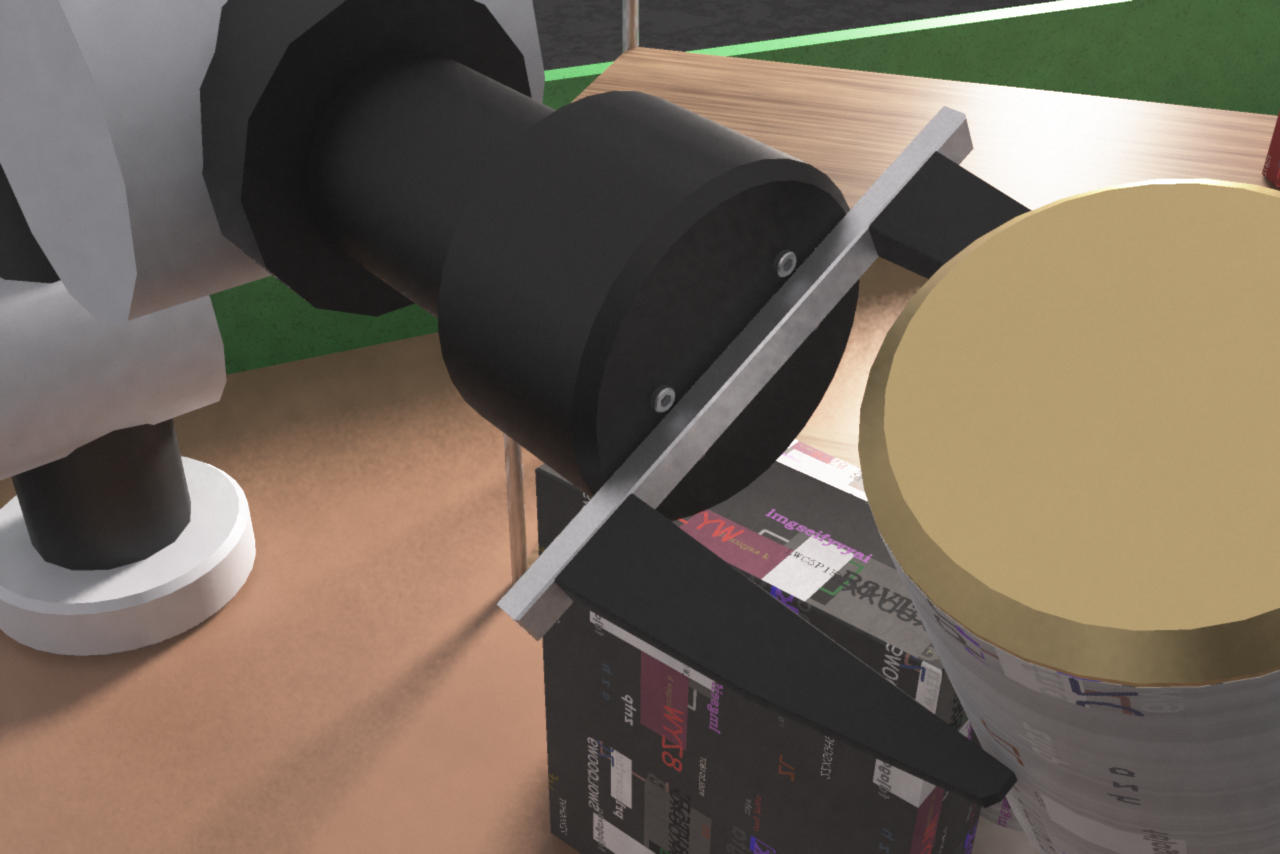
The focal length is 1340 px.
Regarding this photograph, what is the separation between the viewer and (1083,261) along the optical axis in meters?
0.159

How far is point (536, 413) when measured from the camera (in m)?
0.238

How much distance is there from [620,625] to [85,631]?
0.521 meters

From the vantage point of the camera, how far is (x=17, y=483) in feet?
2.197

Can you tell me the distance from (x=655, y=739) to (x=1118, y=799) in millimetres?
347

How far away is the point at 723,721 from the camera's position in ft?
1.554

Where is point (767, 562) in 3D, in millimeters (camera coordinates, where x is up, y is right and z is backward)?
(-44, 42, -437)

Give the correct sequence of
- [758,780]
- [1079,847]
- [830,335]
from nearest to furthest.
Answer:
[1079,847] → [830,335] → [758,780]

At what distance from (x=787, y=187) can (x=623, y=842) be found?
384mm

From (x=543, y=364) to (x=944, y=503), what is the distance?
99mm

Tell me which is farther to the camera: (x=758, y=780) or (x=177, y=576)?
(x=177, y=576)

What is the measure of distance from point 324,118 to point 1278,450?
0.218 m

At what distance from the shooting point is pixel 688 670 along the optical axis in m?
0.474

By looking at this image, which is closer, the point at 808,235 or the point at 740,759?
the point at 808,235

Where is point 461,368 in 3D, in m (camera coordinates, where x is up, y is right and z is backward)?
(0.011, -0.034, -0.254)

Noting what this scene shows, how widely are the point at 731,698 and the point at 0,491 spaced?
1.751ft

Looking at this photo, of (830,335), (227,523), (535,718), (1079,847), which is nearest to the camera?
(1079,847)

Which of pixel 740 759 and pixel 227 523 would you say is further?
pixel 227 523

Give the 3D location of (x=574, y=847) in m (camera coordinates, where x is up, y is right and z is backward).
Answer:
(-0.182, -0.028, -0.581)

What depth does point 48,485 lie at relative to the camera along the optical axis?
653mm

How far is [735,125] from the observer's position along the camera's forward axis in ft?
2.135

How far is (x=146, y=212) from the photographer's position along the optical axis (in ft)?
0.987

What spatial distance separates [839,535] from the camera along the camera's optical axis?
449 millimetres
